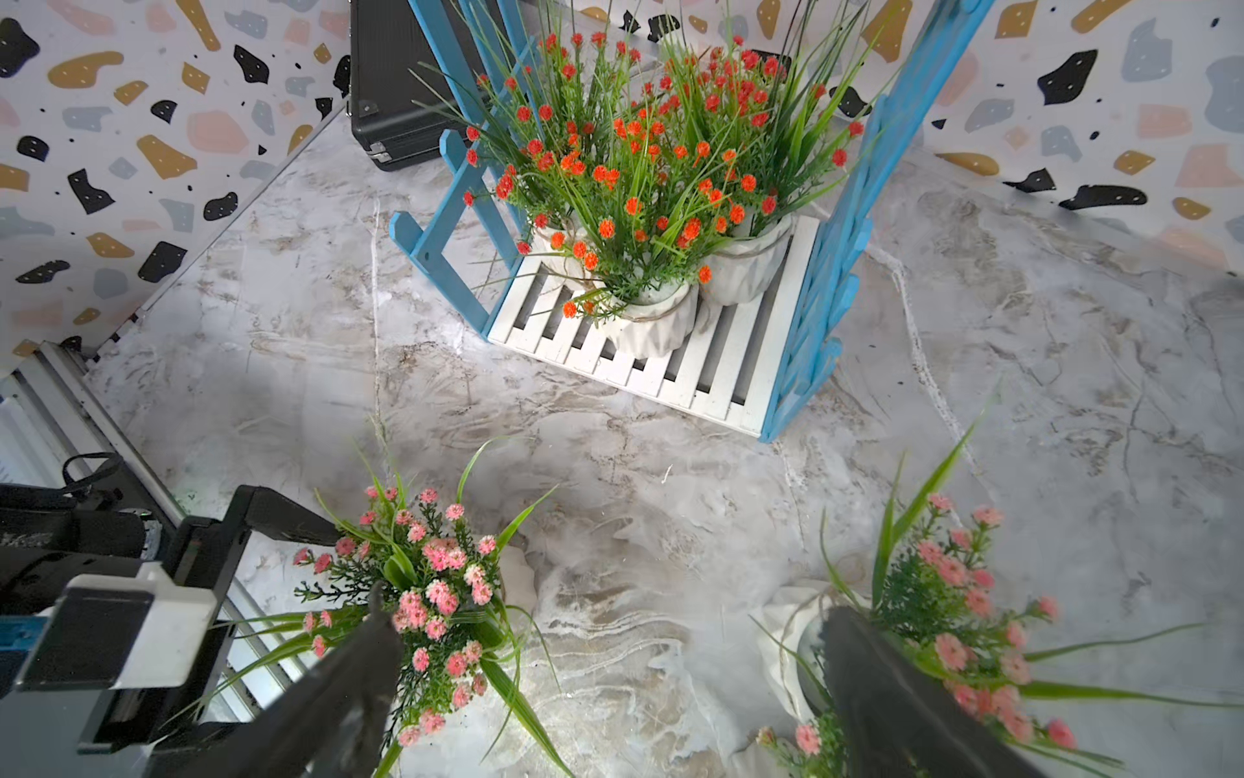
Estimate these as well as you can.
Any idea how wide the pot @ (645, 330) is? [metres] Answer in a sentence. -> Width-wise, the pot @ (645, 330) comes in at 0.079m.
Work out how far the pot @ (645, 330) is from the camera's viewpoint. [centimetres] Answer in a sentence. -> The estimated depth of the pot @ (645, 330) from the camera is 35.4cm.
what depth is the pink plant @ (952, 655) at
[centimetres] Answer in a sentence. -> The pink plant @ (952, 655) is at a depth of 15.9cm.
